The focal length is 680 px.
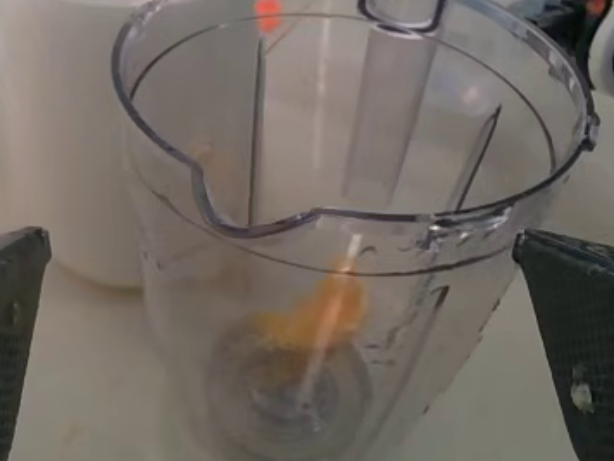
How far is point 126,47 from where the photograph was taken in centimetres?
18.3

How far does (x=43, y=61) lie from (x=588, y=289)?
0.804 feet

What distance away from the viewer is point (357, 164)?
0.930 feet

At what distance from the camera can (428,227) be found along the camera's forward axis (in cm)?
14.4

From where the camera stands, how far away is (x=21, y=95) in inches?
11.42

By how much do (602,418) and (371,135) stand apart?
0.642 feet

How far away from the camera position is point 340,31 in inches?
9.84

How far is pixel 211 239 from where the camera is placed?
158mm

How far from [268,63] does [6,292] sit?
0.189 metres

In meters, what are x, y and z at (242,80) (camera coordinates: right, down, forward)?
(-0.024, -0.056, 0.252)

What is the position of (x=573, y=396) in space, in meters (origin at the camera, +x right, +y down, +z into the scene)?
(0.033, 0.021, 0.093)

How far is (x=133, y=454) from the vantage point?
289mm

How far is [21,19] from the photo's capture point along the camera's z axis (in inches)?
10.57

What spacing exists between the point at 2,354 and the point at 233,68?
0.602 ft

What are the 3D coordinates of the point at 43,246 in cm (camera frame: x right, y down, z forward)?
(-3.8, 0.2, 9.5)

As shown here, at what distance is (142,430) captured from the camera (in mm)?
297
